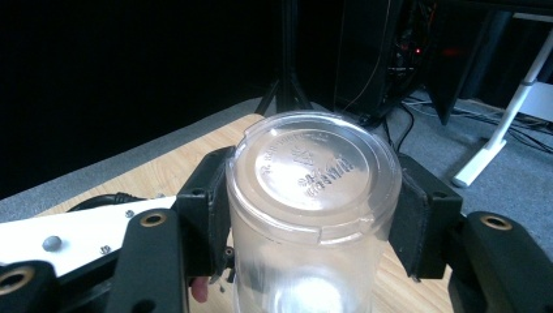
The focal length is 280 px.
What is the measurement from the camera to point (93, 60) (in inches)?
42.75

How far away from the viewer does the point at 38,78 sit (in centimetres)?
101.1

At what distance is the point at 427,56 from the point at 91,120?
1.91m

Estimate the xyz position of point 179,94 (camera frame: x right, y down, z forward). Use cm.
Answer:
(-47.0, -29.9, 137.6)

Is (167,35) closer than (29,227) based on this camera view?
No

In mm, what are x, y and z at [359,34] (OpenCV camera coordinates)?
(405, -592, 1374)

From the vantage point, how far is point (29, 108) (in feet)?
3.43

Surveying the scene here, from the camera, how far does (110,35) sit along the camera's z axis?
107.8cm

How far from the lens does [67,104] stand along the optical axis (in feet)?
3.65

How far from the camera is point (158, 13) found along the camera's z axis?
1.14 metres

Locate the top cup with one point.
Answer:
(313,162)

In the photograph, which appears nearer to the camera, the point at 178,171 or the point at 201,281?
the point at 201,281

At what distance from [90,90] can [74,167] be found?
370 millimetres

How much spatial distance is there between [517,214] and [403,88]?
37.01 inches

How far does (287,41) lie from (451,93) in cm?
87.2

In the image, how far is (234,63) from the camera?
146.9cm

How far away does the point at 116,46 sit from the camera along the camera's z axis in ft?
3.64

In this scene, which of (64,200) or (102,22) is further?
(64,200)
